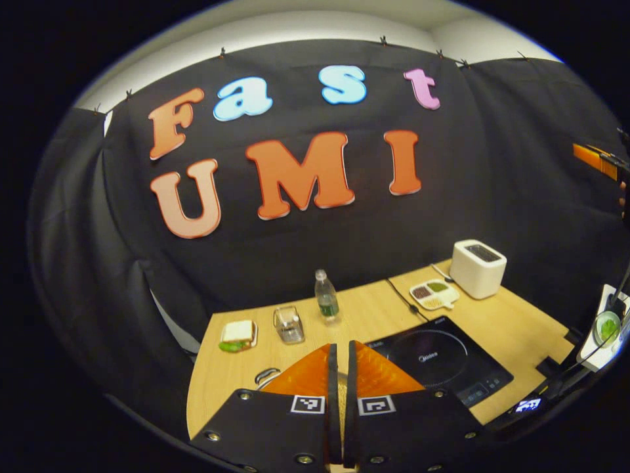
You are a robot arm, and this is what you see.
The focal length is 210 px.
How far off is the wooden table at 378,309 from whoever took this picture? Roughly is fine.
62cm
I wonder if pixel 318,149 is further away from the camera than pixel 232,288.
no
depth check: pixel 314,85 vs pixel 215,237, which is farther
pixel 215,237
